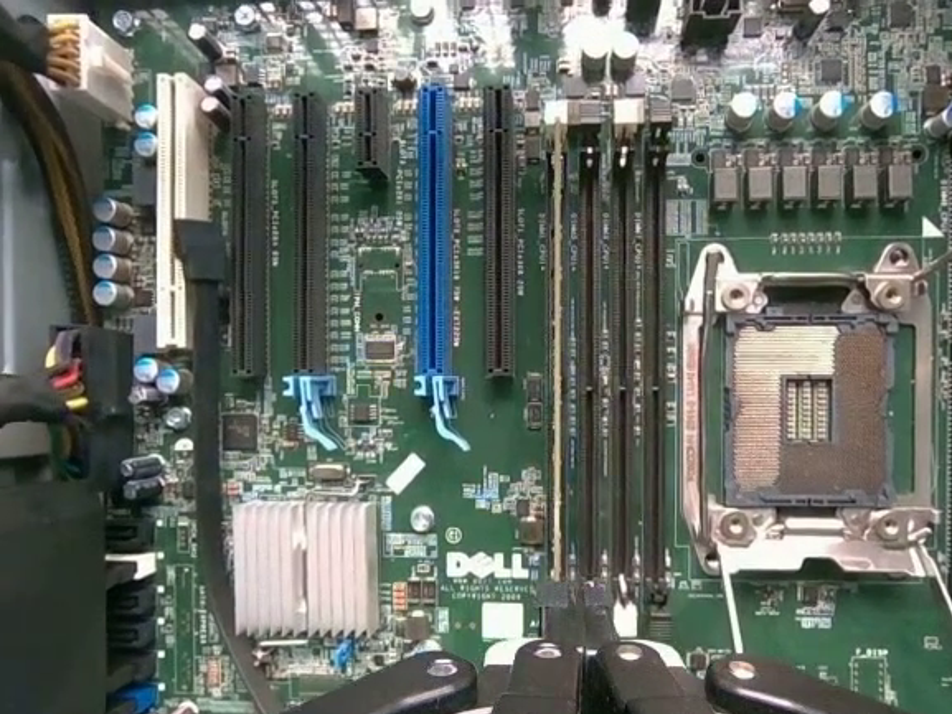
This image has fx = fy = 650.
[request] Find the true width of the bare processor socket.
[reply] about 7.7 centimeters
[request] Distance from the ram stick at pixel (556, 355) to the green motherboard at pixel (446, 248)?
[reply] about 5.6 centimeters
